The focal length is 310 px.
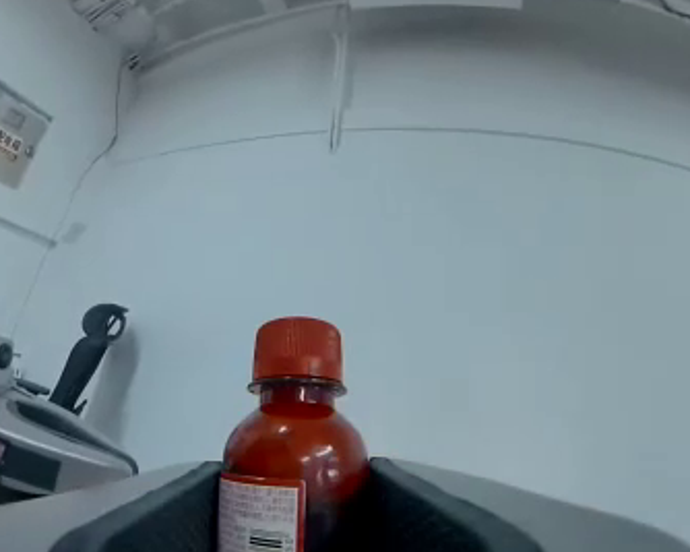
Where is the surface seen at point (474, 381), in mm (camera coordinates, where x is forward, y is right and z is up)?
(916, 408, -319)

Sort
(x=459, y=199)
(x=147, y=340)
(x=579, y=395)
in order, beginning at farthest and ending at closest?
(x=147, y=340), (x=459, y=199), (x=579, y=395)

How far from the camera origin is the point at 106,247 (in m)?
1.508

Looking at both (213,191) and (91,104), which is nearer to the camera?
(213,191)

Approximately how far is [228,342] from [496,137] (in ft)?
4.404

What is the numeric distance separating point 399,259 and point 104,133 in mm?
2189

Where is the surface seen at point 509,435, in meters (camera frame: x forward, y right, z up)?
(0.839, 0.513, -0.469)

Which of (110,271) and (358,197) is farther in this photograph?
(110,271)

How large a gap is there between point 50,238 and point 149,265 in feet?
3.052

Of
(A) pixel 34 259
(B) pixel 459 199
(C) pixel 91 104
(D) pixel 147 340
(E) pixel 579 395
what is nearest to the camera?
(E) pixel 579 395

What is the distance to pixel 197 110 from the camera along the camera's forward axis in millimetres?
1664

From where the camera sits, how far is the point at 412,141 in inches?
49.19

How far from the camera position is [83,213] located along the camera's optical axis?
62.68 inches

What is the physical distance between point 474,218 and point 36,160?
2.410 m

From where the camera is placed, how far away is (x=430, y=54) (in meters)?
1.396

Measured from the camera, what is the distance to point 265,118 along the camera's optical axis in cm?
148.9

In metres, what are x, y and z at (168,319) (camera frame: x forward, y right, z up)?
(1.250, -0.790, -0.187)

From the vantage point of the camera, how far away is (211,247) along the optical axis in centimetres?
131.2

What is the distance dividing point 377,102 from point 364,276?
2.757 feet

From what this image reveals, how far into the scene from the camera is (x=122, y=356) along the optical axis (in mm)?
1254

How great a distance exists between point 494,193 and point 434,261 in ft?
1.151

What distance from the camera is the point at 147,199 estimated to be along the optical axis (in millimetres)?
1524

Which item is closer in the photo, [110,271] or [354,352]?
[354,352]
